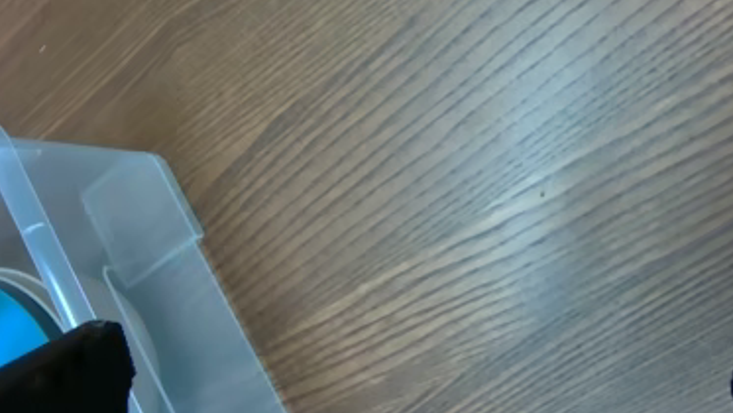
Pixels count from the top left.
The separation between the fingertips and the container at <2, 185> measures 29.0 cm.
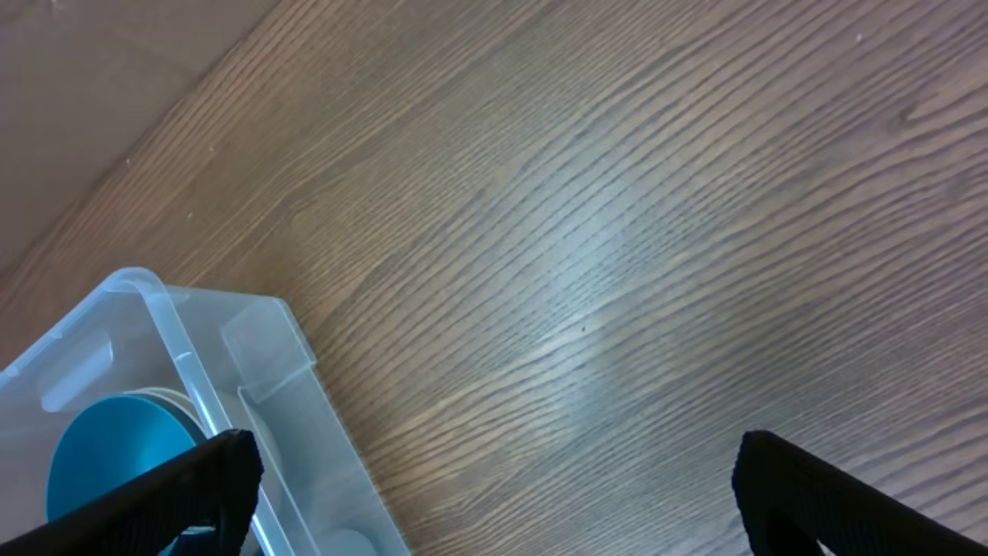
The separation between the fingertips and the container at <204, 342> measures 30.3 cm.
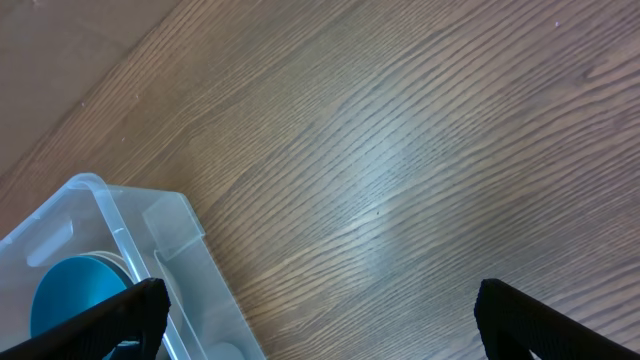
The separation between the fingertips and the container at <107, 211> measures 28.5 cm.
